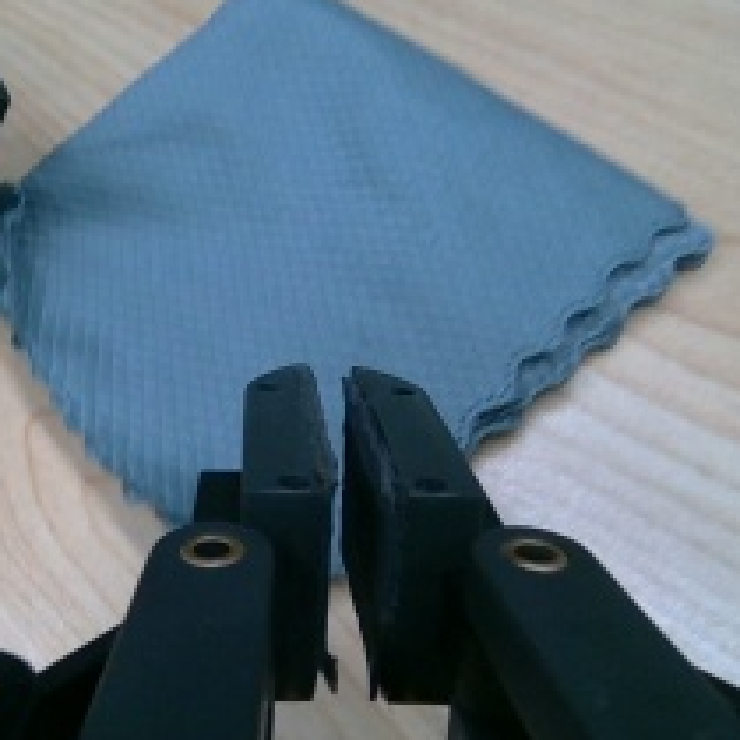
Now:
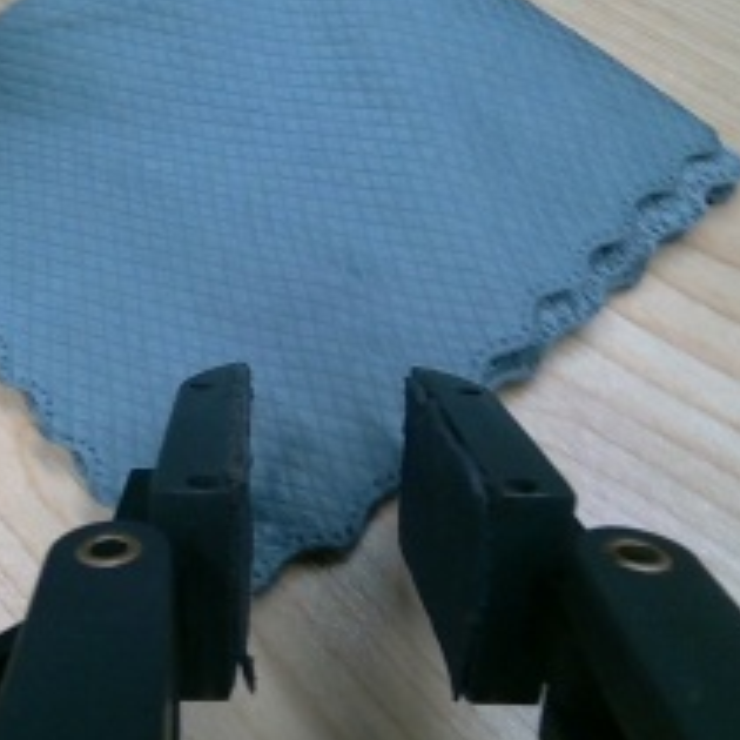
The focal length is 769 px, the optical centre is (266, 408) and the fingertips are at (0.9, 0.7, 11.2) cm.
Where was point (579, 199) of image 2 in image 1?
[558, 271]
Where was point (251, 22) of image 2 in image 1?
[277, 133]
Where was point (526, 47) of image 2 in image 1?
[511, 142]
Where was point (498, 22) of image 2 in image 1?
[485, 122]
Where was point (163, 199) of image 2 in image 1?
[207, 287]
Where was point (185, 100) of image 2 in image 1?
[224, 202]
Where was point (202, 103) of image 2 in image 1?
[239, 204]
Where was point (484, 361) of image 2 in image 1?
[472, 416]
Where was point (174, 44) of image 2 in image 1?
[214, 155]
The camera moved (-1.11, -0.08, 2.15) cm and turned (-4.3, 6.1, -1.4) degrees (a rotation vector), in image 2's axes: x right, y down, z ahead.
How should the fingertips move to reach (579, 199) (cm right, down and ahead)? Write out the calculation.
Match in image 1: (558, 271)
Lens distortion: small
Without the rotation = (558, 271) rotated by (4.3, -6.1, 1.4) degrees = (475, 222)
Disparity in x = 475 - 579 = -104 px
Pixels from centre = 475 - 266 = 209 px
Depth = (focal length × move right - pixels from centre × move ahead) / disparity = (769 × (-1.11) - 209 × 2.15) / (-104) = (-853.59 - 449.35) / (-104) = -1302.94 / (-104) = 12.5 cm
Right of the camera = (x - centre x) × depth / focal length = (579 - 266) × 12.5 / 769 = 5.1 cm
Down from the camera = (y - centre y) × depth / focal length = (199 - 408) × 12.5 / 769 = -3.4 cm
Offset = (right, down, depth) - fingertips = (5.1, -3.4, 12.5) - (0.9, 0.7, 11.2) = (4.2, -4.1, 1.3) cm
Between the fingers? no
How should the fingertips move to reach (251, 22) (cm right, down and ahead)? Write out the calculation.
Match in image 1: (277, 133)
Lens distortion: small
Without the rotation = (277, 133) rotated by (4.3, -6.1, 1.4) degrees = (202, 64)
Disparity in x = 202 - 251 = -49 px
Pixels from centre = 202 - 266 = -64 px
Depth = (focal length × move right - pixels from centre × move ahead) / disparity = (769 × (-1.11) - (-64) × 2.15) / (-49) = (-853.59 - (-137.6)) / (-49) = -715.99 / (-49) = 14.6 cm
Right of the camera = (x - centre x) × depth / focal length = (251 - 266) × 14.6 / 769 = -0.3 cm
Down from the camera = (y - centre y) × depth / focal length = (22 - 408) × 14.6 / 769 = -7.3 cm
Offset = (right, down, depth) - fingertips = (-0.3, -7.3, 14.6) - (0.9, 0.7, 11.2) = (-1.2, -8.0, 3.4) cm
Between the fingers? no
